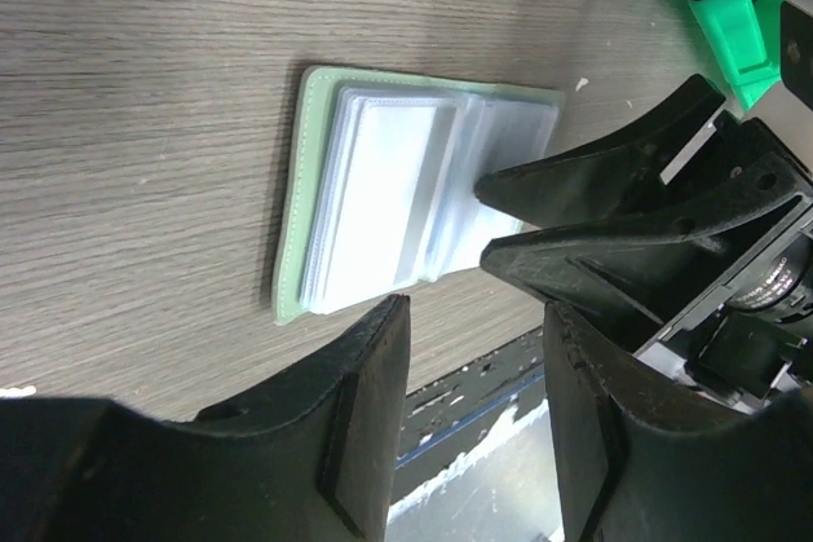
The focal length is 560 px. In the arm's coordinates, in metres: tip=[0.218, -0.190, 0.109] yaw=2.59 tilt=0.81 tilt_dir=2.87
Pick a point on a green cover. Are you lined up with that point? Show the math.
Green cover: pixel (325, 79)
Where the gripper would land if lowered vertically: (301, 178)
Error right in the image ≈ 0.017 m
Error up in the image ≈ 0.031 m
Image right, in the arm's axes = (cos(yaw), sin(yaw)) = (cos(2.59), sin(2.59)) = (-0.852, 0.524)
Image up, in the arm's axes = (-sin(yaw), cos(yaw)) = (-0.524, -0.852)
Move = error right · image right + error up · image up = 0.017 · (-0.852, 0.524) + 0.031 · (-0.524, -0.852) = (-0.031, -0.018) m
Target = tip + move = (0.218, -0.190) + (-0.031, -0.018) = (0.187, -0.208) m
Length of the move = √((-0.031)² + (-0.018)²) = 0.036 m
Lined up (within 0.02 m)? 0.036 ≥ 0.02, so no
